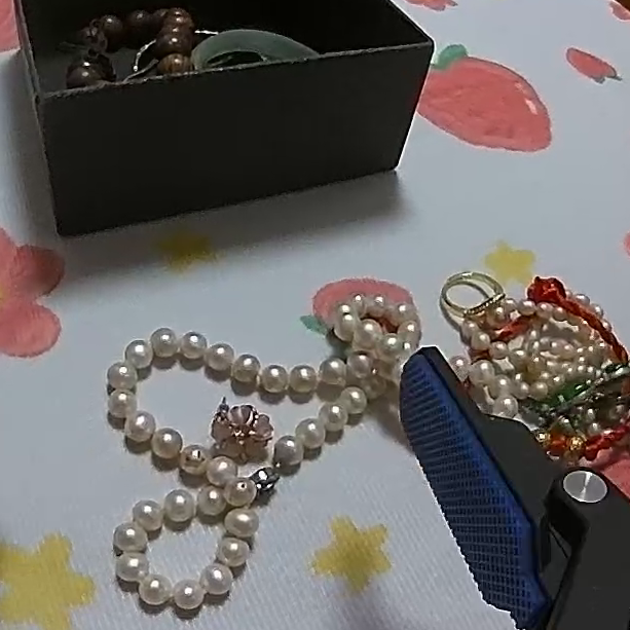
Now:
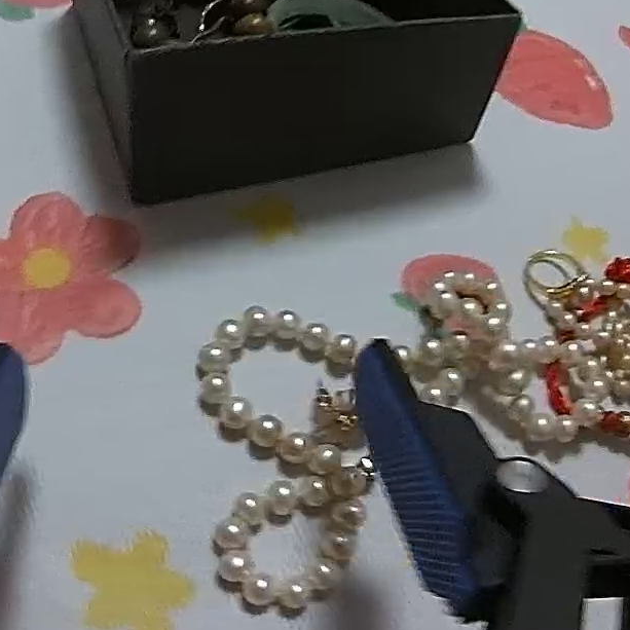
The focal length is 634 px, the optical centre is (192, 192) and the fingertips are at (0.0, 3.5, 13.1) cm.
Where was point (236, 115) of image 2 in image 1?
[150, 152]
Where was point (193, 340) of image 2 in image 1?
[106, 359]
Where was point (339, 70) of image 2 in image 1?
[257, 104]
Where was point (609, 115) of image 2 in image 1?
[548, 138]
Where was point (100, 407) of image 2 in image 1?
[19, 421]
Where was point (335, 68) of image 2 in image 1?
[252, 103]
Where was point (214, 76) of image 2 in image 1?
[134, 115]
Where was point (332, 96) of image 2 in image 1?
[244, 130]
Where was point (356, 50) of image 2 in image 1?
[272, 85]
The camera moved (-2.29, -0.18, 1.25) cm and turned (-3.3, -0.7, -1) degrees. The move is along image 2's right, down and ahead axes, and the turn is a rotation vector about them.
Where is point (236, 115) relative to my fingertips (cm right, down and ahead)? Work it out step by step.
Match in image 1: (150, 152)
Lens distortion: small
Corrected for the turn = (150, 152) rotated by (3.3, 0.7, 1) degrees = (159, 115)
Disparity in x = 159 - 236 = -77 px
Pixels from centre = 159 - 192 = -33 px
Depth = (focal length × move right - pixels from centre × move ahead) / disparity = (634 × (-2.29) - (-33) × 1.25) / (-77) = (-1451.86 - (-41.25)) / (-77) = -1410.61 / (-77) = 18.3 cm
Right of the camera = (x - centre x) × depth / focal length = (236 - 192) × 18.3 / 634 = 1.3 cm
Down from the camera = (y - centre y) × depth / focal length = (115 - 192) × 18.3 / 634 = -2.2 cm
From the fingertips = (right, down, depth) - fingertips = (1.3, -2.2, 18.3) - (0.0, 3.5, 13.1) = (1.3, -5.7, 5.2) cm
Between the fingers? no
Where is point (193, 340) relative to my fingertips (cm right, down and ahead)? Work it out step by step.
Match in image 1: (106, 359)
Lens distortion: small
Corrected for the turn = (106, 359) rotated by (3.3, 0.7, 1) degrees = (112, 319)
Disparity in x = 112 - 193 = -81 px
Pixels from centre = 112 - 192 = -80 px
Depth = (focal length × move right - pixels from centre × move ahead) / disparity = (634 × (-2.29) - (-80) × 1.25) / (-81) = (-1451.86 - (-100)) / (-81) = -1351.86 / (-81) = 16.7 cm
Right of the camera = (x - centre x) × depth / focal length = (193 - 192) × 16.7 / 634 = 0.0 cm
Down from the camera = (y - centre y) × depth / focal length = (340 - 192) × 16.7 / 634 = 3.9 cm
From the fingertips = (right, down, depth) - fingertips = (0.0, 3.9, 16.7) - (0.0, 3.5, 13.1) = (0.0, 0.4, 3.6) cm
Between the fingers? no
